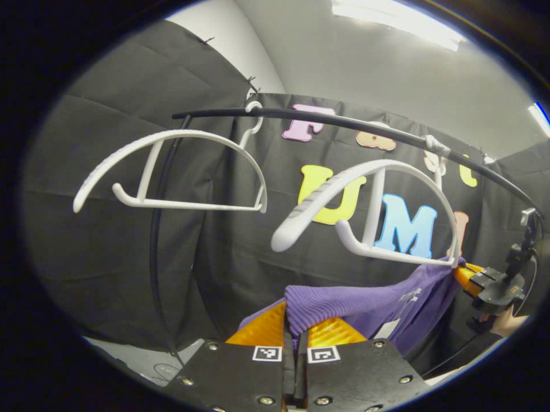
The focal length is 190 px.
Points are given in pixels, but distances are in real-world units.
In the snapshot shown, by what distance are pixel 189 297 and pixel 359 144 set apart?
1.33m

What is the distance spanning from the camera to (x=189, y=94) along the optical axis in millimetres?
688

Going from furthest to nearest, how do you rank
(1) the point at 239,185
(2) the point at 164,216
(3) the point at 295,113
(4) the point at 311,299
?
(1) the point at 239,185 → (2) the point at 164,216 → (3) the point at 295,113 → (4) the point at 311,299

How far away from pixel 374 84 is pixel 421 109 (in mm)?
809

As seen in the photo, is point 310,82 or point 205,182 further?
point 310,82

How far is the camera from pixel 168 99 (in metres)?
0.60

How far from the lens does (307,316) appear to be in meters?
0.09

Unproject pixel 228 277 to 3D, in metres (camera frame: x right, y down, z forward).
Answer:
(-0.228, 0.380, 0.784)

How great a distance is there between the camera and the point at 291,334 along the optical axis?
8.1cm

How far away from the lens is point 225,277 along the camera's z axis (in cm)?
78.7

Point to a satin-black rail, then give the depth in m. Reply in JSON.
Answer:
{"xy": [337, 121], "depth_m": 0.215}

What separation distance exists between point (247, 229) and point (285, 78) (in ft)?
8.27

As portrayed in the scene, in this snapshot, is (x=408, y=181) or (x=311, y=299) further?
(x=408, y=181)

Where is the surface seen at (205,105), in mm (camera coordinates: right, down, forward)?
(-395, -628, 809)

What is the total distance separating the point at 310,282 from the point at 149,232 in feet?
2.47

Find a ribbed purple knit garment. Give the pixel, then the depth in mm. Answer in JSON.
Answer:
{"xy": [360, 300], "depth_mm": 113}

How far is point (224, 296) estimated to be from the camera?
2.519 ft

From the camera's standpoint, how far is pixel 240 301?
745mm

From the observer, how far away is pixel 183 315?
2.387ft
